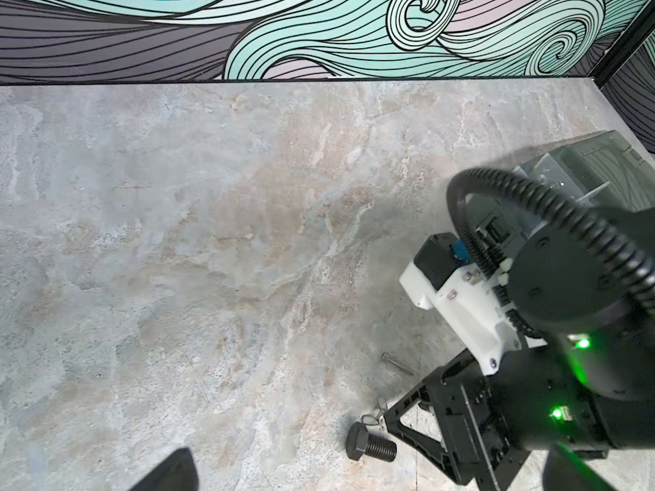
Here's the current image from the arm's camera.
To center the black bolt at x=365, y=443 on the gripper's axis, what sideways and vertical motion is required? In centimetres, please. Move the gripper 0.5 centimetres to the left and 17.4 centimetres down.
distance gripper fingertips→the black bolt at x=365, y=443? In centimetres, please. Distance is 21.9 centimetres.
